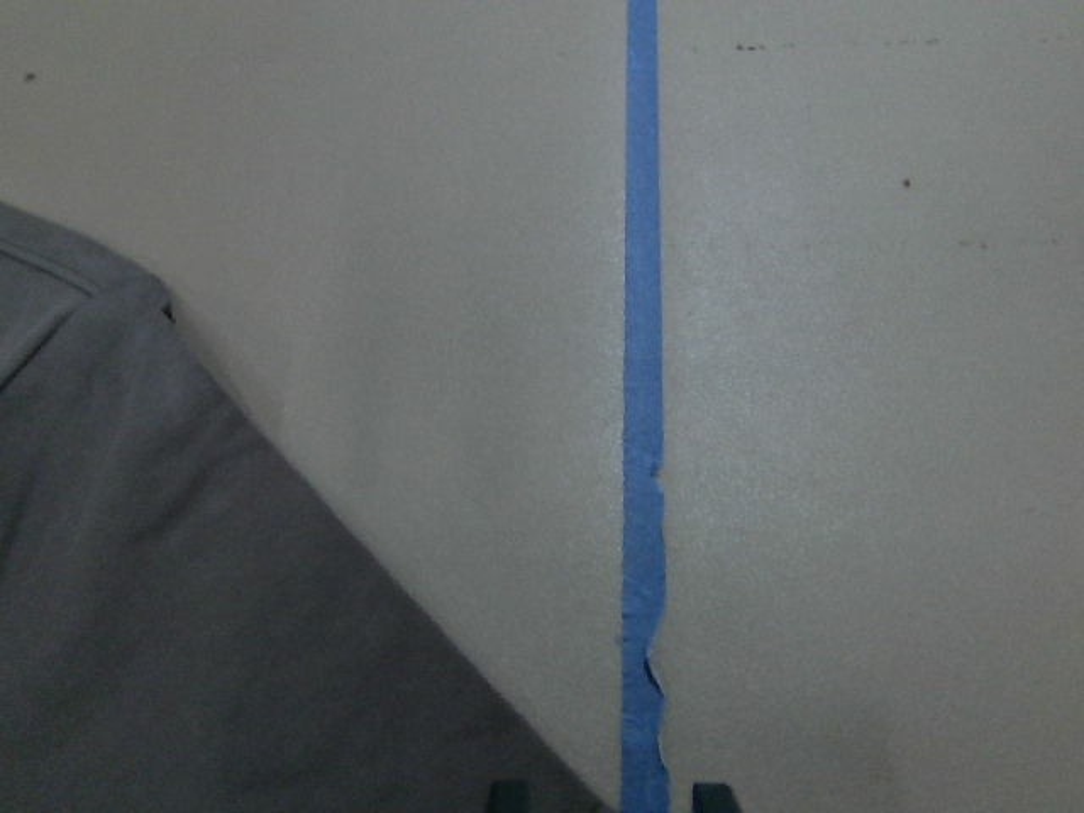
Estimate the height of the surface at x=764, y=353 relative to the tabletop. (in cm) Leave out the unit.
0.0

